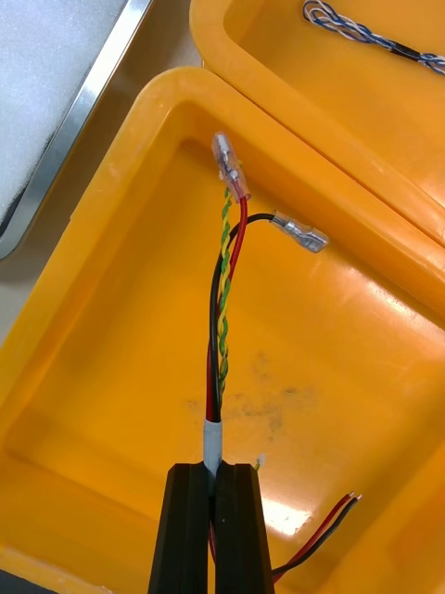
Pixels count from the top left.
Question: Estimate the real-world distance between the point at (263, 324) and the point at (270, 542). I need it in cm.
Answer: 19.8 cm

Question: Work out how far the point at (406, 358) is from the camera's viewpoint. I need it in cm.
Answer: 27.6 cm

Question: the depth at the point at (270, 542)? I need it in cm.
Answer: 31.2 cm

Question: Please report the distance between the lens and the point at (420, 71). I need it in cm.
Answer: 22.9 cm

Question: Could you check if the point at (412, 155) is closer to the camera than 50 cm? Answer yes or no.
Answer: yes

